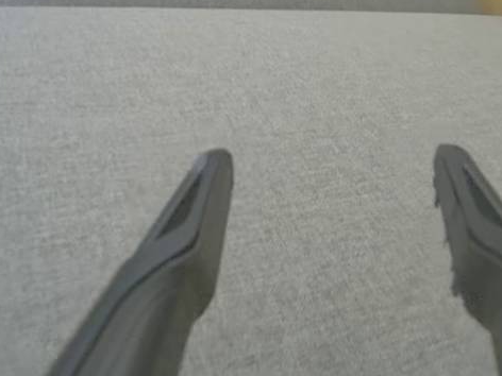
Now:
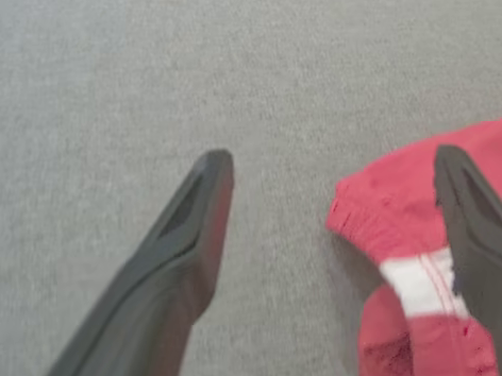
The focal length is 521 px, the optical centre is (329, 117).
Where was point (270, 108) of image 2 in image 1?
out of view
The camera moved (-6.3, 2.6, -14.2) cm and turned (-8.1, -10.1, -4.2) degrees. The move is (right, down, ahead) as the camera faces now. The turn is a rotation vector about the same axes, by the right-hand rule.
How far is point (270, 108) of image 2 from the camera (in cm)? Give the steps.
In image 1: out of view, so can't triangulate
Depth by eye ≈ 27.7 cm
